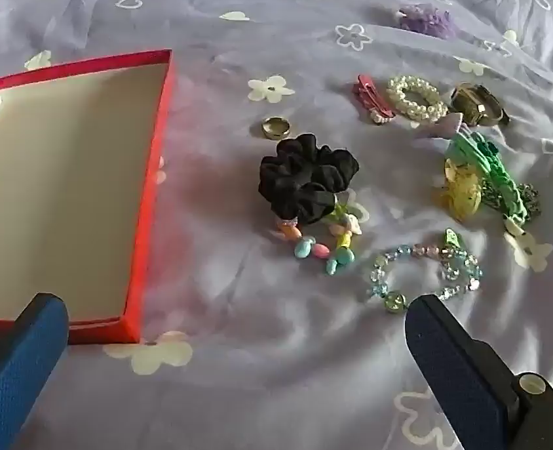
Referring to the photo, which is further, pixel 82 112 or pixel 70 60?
pixel 70 60

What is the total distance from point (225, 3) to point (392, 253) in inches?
15.66

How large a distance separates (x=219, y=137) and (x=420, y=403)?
23.9 centimetres

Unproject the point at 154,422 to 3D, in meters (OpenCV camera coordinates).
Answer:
(-0.044, 0.077, 0.137)

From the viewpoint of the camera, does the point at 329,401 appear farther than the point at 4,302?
No

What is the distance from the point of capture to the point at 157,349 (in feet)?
0.58

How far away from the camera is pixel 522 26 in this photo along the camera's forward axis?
0.57 meters

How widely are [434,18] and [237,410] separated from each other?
497 mm

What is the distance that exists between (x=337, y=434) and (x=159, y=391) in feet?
0.24

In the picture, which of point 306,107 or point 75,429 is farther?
point 306,107

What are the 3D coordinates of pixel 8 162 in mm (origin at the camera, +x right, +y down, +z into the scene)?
(-228, -49, 288)

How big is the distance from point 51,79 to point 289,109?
0.829 ft

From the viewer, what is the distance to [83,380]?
0.486ft

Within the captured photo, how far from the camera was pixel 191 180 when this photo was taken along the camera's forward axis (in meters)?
0.28

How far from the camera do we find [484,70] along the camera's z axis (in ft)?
1.30

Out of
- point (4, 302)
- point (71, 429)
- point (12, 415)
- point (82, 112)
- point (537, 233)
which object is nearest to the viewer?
point (12, 415)

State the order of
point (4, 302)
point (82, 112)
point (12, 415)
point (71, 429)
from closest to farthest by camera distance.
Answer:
point (12, 415) < point (71, 429) < point (4, 302) < point (82, 112)

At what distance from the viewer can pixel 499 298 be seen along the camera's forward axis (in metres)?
0.21

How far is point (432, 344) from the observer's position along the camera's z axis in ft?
0.32

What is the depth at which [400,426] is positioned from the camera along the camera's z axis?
0.507 ft

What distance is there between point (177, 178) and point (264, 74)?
15.7cm

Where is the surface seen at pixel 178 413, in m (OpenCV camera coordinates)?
(-0.036, 0.075, 0.143)

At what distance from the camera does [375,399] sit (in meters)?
0.17
